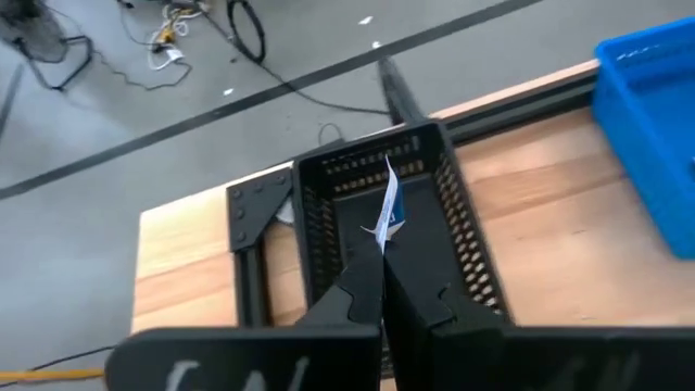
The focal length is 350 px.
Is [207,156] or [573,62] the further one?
[207,156]

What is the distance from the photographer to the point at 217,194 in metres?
0.33

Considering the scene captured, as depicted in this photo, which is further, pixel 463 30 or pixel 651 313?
pixel 463 30

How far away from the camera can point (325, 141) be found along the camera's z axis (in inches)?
54.30

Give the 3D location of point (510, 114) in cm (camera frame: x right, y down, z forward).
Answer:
(12.3, -6.4, 26.8)

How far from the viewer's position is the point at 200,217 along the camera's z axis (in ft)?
1.06

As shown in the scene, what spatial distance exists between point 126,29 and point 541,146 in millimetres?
2600

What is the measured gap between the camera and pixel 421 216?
0.879 ft

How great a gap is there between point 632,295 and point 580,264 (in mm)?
32

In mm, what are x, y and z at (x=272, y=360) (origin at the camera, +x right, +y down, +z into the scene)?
(-7, 15, 33)

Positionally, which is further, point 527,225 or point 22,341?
point 22,341

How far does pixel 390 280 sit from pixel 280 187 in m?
0.21

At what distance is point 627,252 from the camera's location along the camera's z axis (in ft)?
0.74

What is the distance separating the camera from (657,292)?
0.21 meters

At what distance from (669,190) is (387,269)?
205 millimetres

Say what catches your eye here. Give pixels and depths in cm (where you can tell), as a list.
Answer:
- black basket (456,235): 24.1 cm
- blue-printed packet (387,206)

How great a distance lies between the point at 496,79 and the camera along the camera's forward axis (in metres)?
1.29

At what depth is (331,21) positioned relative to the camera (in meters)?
1.66
